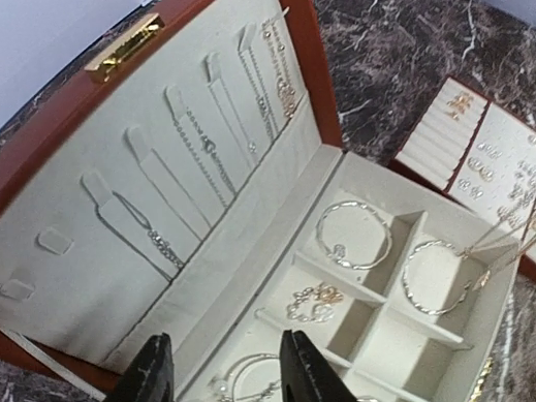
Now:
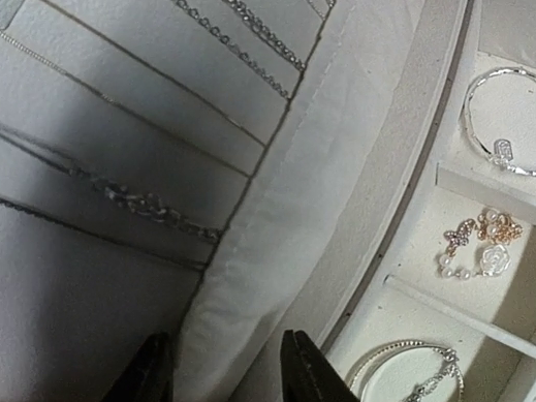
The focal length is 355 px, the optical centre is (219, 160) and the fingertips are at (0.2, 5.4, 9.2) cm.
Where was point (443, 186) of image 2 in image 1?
[297, 265]
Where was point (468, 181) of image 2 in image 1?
[312, 265]
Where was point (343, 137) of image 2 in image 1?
[247, 230]
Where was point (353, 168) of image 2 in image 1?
[248, 246]
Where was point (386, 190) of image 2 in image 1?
[264, 261]
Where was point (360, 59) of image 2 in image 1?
[264, 193]
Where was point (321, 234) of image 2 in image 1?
[226, 277]
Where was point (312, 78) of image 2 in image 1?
[240, 200]
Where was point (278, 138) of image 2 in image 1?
[218, 225]
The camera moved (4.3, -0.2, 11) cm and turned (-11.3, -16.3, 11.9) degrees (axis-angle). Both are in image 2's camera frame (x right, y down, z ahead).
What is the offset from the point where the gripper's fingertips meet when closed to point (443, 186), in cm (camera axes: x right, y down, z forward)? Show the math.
In image 1: (297, 265)
Lens distortion: too large to triangulate
Depth: about 15.2 cm
Right of the camera: about 11.1 cm
Down from the camera: about 1.3 cm
Offset = (right, down, depth) - fingertips = (11.1, 1.3, 15.2) - (0.2, 5.4, 9.2) = (10.9, -4.1, 6.0) cm
Between the fingers? no
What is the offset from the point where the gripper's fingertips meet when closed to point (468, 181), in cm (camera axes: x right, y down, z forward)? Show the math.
In image 1: (312, 265)
Lens distortion: too large to triangulate
Depth: about 13.8 cm
Right of the camera: about 11.7 cm
Down from the camera: about 1.0 cm
Offset = (right, down, depth) - fingertips = (11.7, 1.0, 13.8) - (0.2, 5.4, 9.2) = (11.5, -4.4, 4.6) cm
Between the fingers? no
